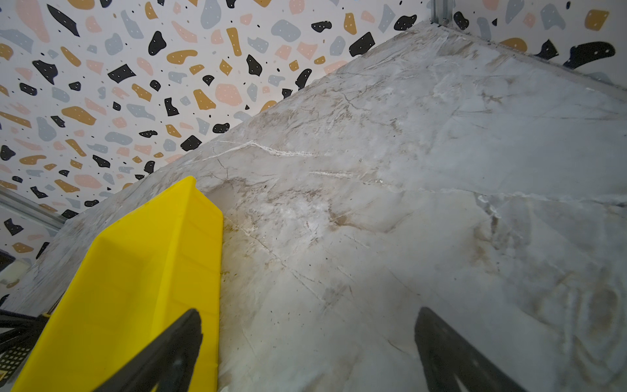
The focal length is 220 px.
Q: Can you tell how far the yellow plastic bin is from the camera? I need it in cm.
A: The yellow plastic bin has a depth from the camera of 34.2 centimetres.
